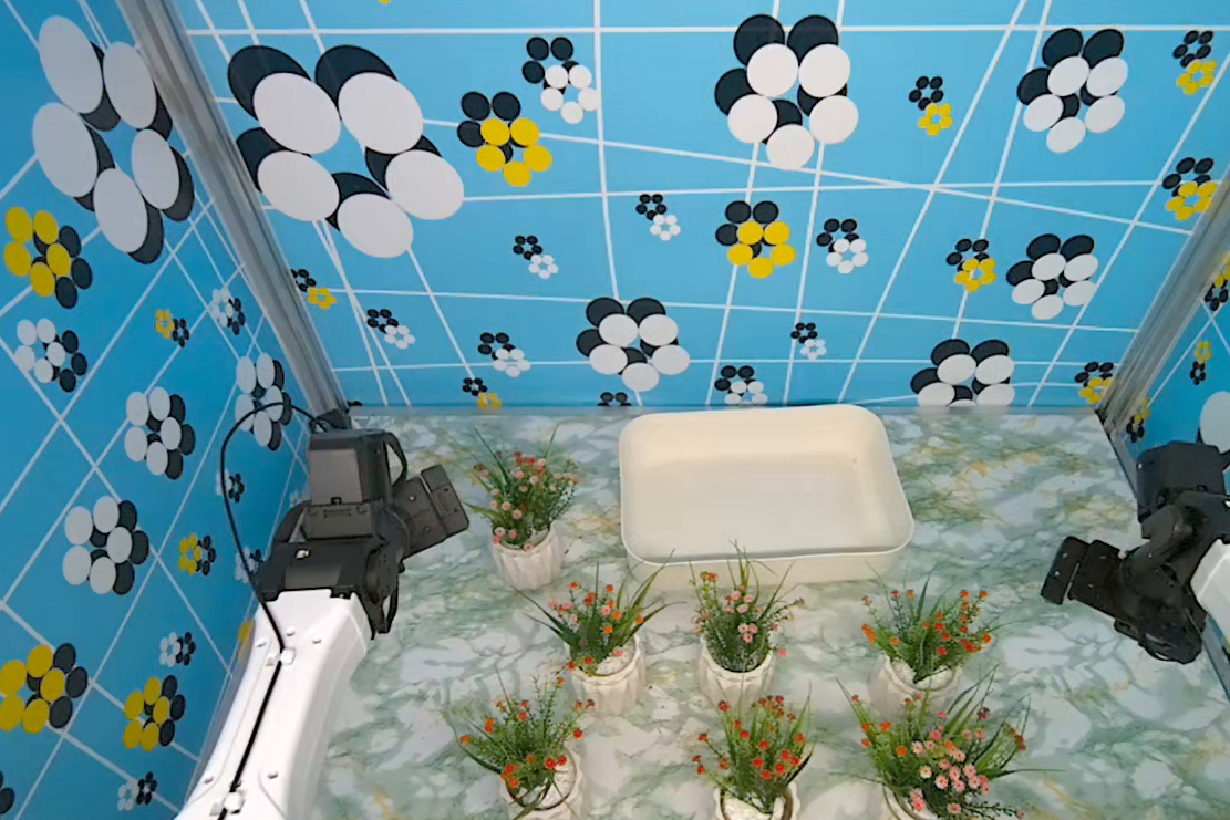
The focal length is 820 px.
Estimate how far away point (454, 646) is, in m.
0.987
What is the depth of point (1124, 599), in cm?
72.5
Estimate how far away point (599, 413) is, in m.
1.252
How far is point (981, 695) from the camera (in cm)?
80.7
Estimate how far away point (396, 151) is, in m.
0.956
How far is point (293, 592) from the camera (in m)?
0.545
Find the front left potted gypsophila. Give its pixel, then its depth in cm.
(531, 745), 78.7 cm
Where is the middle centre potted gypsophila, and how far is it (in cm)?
(738, 616), 85.9 cm
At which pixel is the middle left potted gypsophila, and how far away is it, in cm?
(600, 624), 85.0 cm
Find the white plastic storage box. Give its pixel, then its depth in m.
(816, 491), 1.151 m
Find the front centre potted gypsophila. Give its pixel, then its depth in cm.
(758, 756), 74.4 cm
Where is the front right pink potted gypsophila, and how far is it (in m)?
(938, 766), 0.734 m
